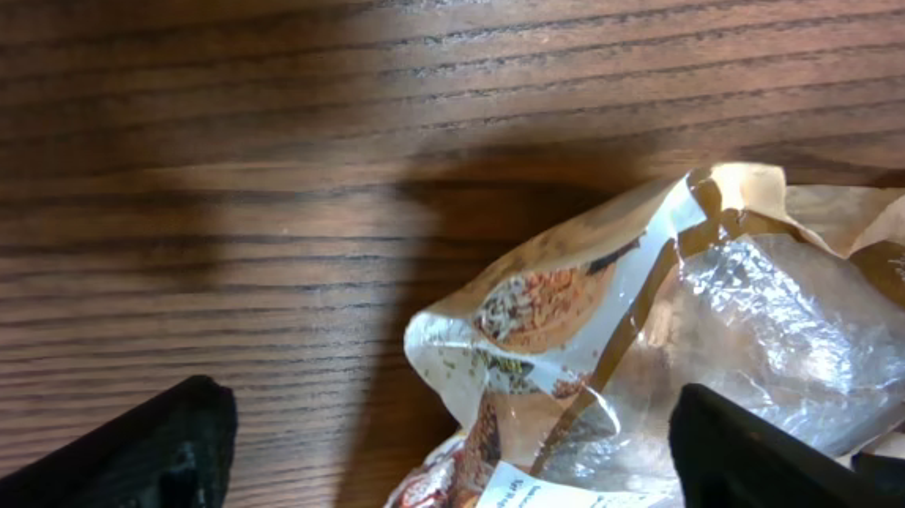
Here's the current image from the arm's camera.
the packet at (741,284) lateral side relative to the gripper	right
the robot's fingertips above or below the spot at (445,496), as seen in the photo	above
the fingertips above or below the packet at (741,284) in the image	below
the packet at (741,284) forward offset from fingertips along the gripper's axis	2.6 centimetres
